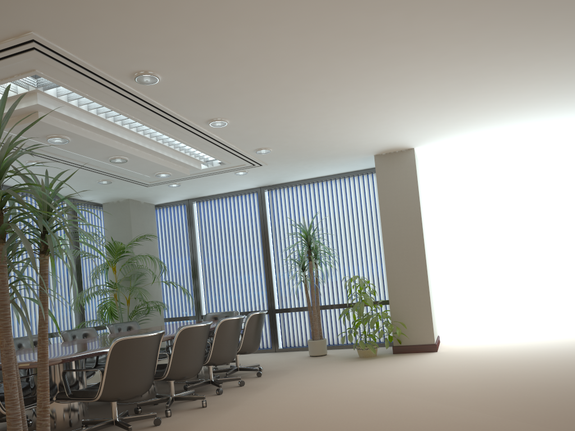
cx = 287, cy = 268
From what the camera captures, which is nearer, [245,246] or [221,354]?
[221,354]

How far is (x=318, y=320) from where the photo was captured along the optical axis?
26.6 ft

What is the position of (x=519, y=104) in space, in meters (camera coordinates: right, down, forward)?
(2.75, -1.94, 5.86)

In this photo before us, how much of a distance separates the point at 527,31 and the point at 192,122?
3.34m

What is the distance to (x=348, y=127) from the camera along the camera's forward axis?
614cm

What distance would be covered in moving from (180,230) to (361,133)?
4.68 m

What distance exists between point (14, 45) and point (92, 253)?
234 inches

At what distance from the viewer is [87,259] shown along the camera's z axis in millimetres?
9020

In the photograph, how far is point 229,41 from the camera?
379 cm

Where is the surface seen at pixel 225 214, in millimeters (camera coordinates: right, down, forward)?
(-1187, -1024, 9473)

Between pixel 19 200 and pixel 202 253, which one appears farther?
pixel 202 253

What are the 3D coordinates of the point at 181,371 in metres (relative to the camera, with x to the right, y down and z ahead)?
(-1.04, 1.01, 4.85)

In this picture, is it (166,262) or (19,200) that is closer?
(19,200)

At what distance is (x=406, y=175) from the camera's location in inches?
293

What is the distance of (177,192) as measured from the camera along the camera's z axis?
29.1ft

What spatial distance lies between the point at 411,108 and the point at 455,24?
5.87 ft

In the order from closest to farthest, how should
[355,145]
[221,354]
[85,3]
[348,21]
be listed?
[85,3] → [348,21] → [221,354] → [355,145]

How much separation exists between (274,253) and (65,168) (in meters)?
3.86

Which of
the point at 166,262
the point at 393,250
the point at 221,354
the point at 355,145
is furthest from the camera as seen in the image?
the point at 166,262

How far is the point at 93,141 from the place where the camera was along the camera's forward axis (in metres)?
5.21

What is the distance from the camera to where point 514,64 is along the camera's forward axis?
4716 millimetres

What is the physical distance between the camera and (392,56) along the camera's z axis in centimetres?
431

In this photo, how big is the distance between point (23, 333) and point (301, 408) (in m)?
5.10
